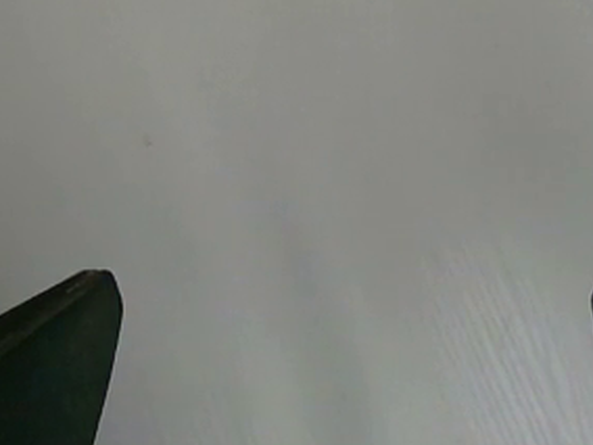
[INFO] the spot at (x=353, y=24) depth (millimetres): 424
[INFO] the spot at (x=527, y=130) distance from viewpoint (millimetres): 423
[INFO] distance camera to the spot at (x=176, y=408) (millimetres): 370
